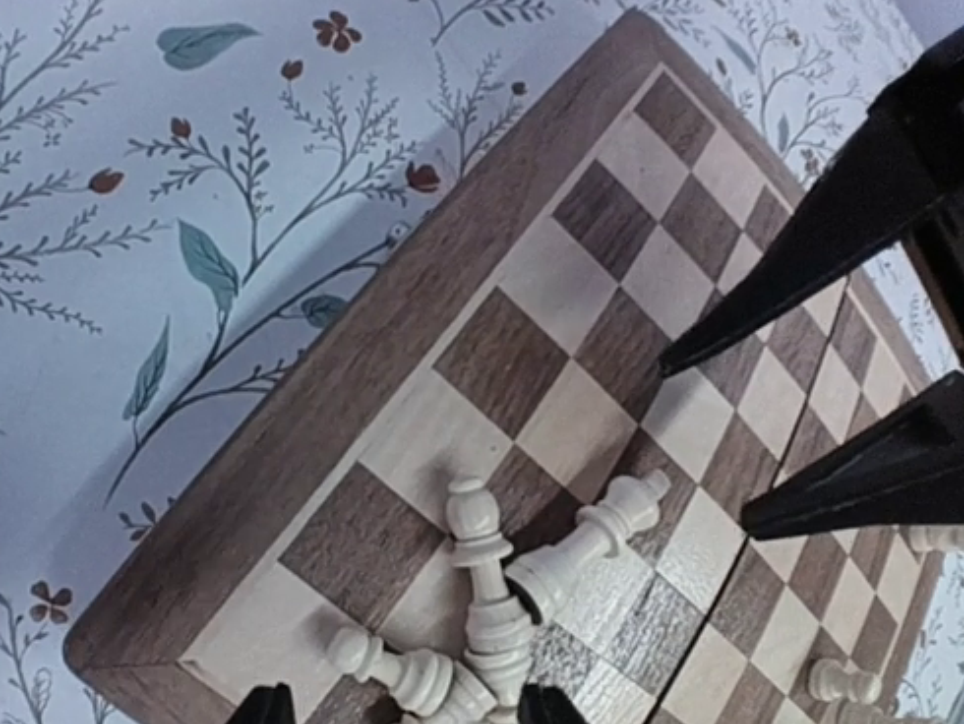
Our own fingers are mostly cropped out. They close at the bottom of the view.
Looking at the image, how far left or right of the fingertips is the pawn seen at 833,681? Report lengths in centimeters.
15.5 to the right
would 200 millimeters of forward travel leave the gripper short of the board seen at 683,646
no
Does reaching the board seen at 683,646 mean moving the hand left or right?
right
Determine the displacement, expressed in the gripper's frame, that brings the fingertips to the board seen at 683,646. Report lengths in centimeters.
8.4 to the right / 6.6 down / 6.7 forward
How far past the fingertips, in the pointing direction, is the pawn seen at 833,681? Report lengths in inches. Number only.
2.5
